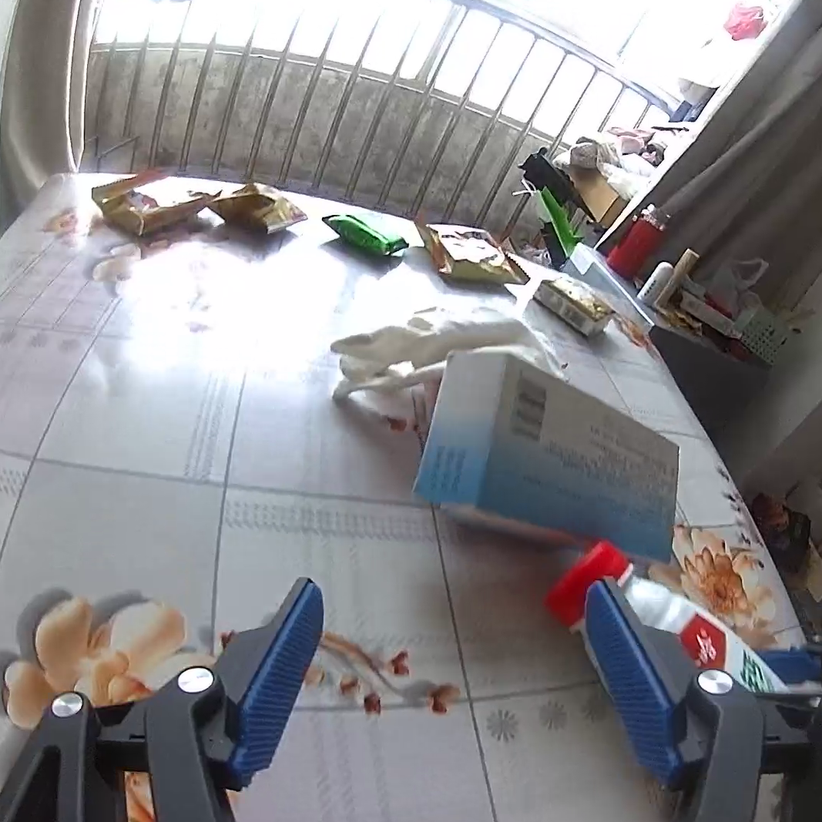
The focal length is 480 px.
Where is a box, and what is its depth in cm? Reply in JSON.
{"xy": [523, 451], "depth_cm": 19.6}
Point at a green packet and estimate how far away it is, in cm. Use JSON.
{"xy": [347, 226], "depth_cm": 38.2}
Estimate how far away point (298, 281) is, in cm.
32.4
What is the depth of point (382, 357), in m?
0.243
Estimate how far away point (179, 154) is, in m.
1.393
